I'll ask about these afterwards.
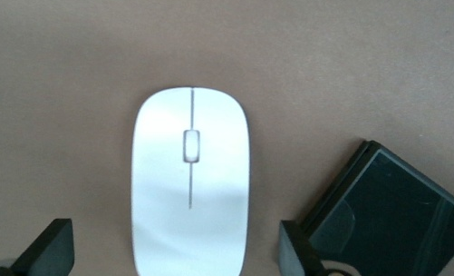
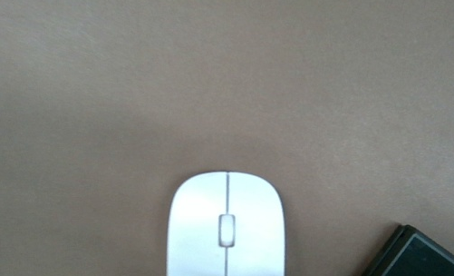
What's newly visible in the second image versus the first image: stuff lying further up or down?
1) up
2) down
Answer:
1) up
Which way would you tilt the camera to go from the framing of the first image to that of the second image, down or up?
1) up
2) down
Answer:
1) up
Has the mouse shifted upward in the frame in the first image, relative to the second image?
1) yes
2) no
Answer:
1) yes
